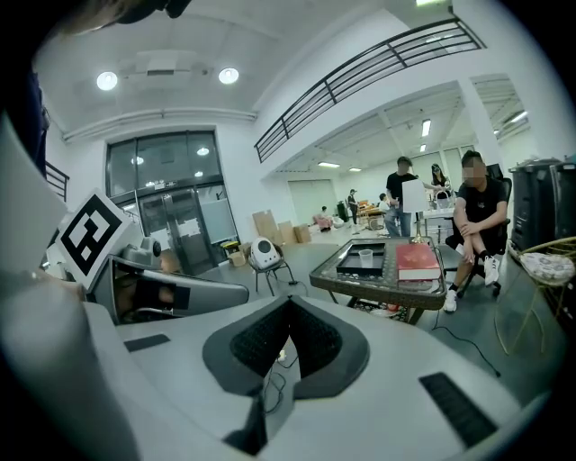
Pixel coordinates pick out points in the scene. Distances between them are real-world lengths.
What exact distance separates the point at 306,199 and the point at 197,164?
13.796ft

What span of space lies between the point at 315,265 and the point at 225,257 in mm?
2836

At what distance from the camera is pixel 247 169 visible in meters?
4.187

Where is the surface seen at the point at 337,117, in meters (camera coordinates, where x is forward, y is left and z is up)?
(2.068, -0.908, 2.135)

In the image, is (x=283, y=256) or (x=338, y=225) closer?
(x=283, y=256)

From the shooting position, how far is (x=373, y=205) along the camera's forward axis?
17.530ft

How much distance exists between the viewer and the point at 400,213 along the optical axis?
1936mm

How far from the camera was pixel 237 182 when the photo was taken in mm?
3995

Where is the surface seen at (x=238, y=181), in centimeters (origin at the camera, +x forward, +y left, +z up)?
(402.4, 157.6, 154.2)

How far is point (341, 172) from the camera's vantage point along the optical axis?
5944 millimetres

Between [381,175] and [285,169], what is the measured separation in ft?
13.063

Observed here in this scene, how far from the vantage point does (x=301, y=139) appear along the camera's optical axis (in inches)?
109.56

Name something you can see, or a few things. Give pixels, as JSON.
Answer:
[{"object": "glass doors", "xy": [171, 226]}]

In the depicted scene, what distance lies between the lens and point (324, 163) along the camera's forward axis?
3.990m

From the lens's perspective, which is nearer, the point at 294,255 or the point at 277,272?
the point at 277,272

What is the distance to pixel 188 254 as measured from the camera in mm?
3267

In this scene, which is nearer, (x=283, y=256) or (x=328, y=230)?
(x=283, y=256)

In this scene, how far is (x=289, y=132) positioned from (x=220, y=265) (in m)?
4.219
